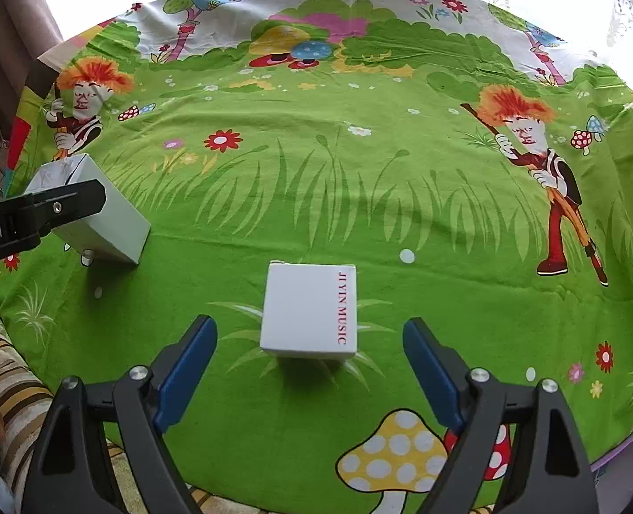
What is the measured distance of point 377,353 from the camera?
14.4 centimetres

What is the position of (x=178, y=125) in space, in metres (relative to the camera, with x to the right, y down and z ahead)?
(-0.152, -0.144, 0.245)

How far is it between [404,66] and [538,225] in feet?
0.817

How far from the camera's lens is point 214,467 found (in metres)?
0.114

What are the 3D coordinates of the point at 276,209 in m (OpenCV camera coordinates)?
(-0.028, -0.033, 0.188)

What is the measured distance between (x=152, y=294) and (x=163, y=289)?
0.010 m

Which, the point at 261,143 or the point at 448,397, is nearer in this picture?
the point at 448,397

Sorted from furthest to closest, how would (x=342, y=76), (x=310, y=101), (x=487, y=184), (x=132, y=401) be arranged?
(x=342, y=76)
(x=310, y=101)
(x=487, y=184)
(x=132, y=401)

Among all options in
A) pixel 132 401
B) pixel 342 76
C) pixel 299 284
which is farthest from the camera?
pixel 342 76

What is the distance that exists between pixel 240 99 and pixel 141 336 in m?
0.258

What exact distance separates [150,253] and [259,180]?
10.1cm

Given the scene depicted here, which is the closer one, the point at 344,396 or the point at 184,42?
the point at 344,396

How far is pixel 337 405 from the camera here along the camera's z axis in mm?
132

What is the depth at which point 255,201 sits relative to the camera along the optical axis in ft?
0.629

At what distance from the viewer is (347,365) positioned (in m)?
0.141

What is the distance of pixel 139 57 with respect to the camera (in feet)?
0.907

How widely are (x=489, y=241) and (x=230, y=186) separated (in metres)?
0.202

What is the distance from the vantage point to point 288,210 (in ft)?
0.613

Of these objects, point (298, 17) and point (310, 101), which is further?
point (298, 17)

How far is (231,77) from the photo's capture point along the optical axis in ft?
0.952

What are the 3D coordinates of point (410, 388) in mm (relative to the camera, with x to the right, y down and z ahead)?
(53, 74, 133)

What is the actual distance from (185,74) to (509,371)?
19.32 inches

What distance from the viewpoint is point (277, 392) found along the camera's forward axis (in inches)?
5.34
